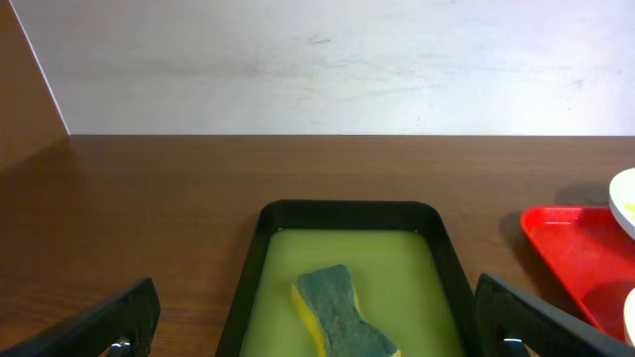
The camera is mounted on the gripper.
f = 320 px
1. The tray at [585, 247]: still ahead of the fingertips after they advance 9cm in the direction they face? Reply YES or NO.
YES
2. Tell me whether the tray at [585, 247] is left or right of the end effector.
right
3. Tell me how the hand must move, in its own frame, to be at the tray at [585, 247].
right: 28.8cm, then down: 14.4cm, then forward: 20.6cm
